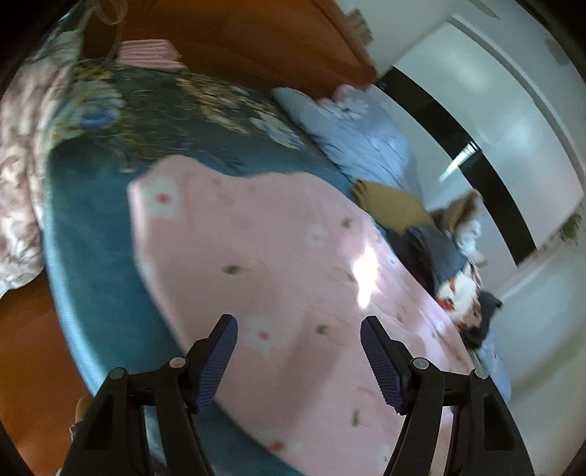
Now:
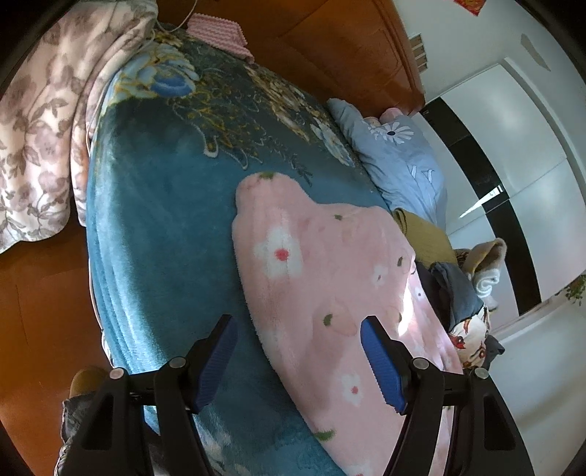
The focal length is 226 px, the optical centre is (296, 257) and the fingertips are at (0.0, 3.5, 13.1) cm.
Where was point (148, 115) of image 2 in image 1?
[73, 152]
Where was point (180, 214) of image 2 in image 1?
[100, 227]
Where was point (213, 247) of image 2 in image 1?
[126, 248]
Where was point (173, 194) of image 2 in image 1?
[94, 212]
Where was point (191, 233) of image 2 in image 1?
[109, 240]
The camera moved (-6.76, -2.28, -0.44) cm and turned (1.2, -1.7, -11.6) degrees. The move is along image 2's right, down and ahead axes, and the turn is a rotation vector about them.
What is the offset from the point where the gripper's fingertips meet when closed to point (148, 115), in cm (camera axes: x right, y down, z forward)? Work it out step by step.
Same point in image 1: (73, 152)
Lens distortion: too large to triangulate
Depth ≈ 14.3 cm
Right of the camera ≈ -13.6 cm
Down from the camera ≈ -13.1 cm
From the fingertips = (right, down, depth) - fingertips = (-13.6, -13.1, 14.3) - (0.0, 3.5, 13.1) = (-13.6, -16.6, 1.2) cm
Is that point where the fingertips would close? no
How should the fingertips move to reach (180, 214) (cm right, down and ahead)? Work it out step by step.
Same point in image 1: (100, 227)
Lens distortion: too large to triangulate
Depth ≈ 13.9 cm
Right of the camera ≈ -8.0 cm
Down from the camera ≈ -3.0 cm
From the fingertips = (right, down, depth) - fingertips = (-8.0, -3.0, 13.9) - (0.0, 3.5, 13.1) = (-8.0, -6.5, 0.8) cm
Is that point where the fingertips would close? no
